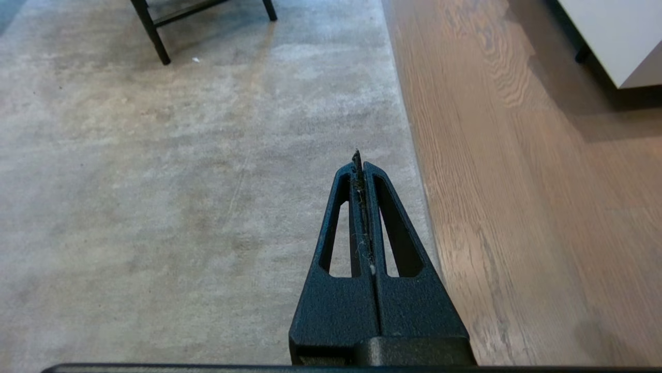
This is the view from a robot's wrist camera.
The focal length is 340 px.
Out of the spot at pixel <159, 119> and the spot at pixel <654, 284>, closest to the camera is the spot at pixel <654, 284>.
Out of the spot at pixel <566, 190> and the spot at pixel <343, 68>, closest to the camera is the spot at pixel <566, 190>.
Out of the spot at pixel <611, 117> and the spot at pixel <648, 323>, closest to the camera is the spot at pixel <648, 323>.
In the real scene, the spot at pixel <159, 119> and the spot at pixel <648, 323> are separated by 125.7 cm, point to point.
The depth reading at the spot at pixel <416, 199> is 78.8 cm.
